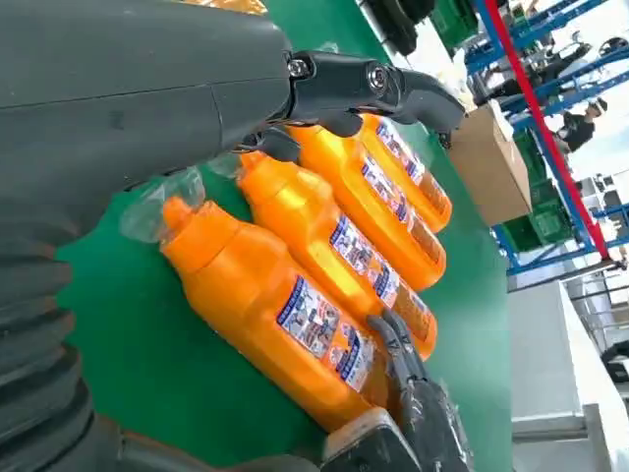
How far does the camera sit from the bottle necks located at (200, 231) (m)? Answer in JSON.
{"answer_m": 0.293}

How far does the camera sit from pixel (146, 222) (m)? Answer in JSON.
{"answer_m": 0.296}

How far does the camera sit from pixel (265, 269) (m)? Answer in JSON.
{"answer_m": 0.300}

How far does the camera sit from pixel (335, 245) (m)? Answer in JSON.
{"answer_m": 0.368}

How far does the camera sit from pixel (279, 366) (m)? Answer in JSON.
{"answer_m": 0.308}

